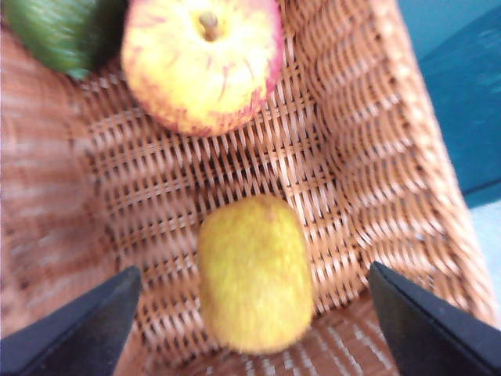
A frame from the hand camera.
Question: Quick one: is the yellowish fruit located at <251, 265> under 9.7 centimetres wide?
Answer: yes

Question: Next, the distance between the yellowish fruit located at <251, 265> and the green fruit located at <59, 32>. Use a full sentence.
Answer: The segment joining the yellowish fruit located at <251, 265> and the green fruit located at <59, 32> has a length of 13.2 centimetres.

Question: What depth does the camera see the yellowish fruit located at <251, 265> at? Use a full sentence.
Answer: As far as I can tell, the yellowish fruit located at <251, 265> is 15.0 centimetres from the camera.

